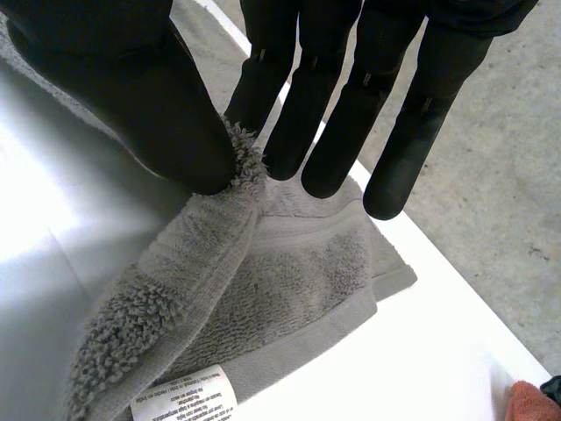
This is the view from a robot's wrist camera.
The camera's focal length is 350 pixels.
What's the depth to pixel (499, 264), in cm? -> Approx. 54.5 cm.
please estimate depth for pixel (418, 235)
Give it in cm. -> Approx. 56.1 cm.
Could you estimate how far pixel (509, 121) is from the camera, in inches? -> Approx. 19.9 in.
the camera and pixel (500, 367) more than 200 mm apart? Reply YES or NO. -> YES.
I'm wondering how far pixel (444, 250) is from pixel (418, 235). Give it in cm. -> Approx. 5.9 cm.
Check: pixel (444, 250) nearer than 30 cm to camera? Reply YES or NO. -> NO.
